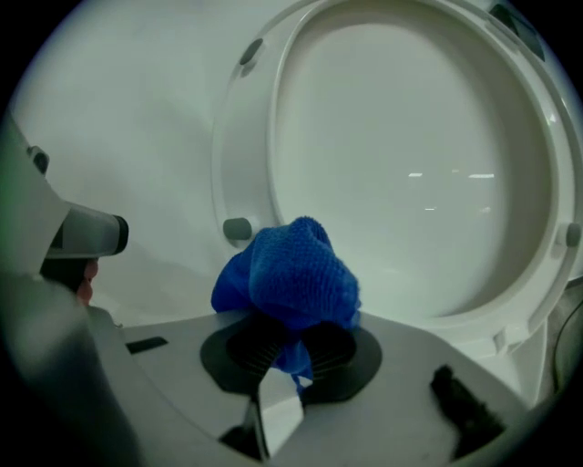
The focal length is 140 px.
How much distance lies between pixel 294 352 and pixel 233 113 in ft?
0.800

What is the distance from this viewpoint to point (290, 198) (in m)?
0.127

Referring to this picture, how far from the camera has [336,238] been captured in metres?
0.108

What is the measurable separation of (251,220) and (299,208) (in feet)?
0.157

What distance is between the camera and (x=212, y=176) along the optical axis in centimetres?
13.6

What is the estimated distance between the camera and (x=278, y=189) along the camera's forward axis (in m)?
0.128

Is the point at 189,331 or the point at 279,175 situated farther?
the point at 279,175

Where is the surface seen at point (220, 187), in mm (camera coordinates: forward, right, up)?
(138, -79, 50)

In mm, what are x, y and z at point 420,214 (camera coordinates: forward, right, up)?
(78, 92, 13)

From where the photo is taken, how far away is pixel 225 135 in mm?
127

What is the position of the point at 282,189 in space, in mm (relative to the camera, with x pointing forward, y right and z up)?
(128, -10, 41)

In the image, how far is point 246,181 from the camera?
0.132 meters

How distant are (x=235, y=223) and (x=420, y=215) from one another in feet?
0.528

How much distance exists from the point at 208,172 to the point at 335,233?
0.493 ft

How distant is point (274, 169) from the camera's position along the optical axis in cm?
12.7

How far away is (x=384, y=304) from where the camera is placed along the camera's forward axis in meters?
0.097

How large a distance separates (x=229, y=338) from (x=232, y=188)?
0.133 metres

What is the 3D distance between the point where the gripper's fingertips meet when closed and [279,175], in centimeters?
11.0

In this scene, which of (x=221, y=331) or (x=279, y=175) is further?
(x=279, y=175)

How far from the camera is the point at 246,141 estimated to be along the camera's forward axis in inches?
4.97

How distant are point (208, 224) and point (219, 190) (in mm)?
41

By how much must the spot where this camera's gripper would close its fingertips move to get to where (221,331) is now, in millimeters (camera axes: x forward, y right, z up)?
(-51, -28, 4)
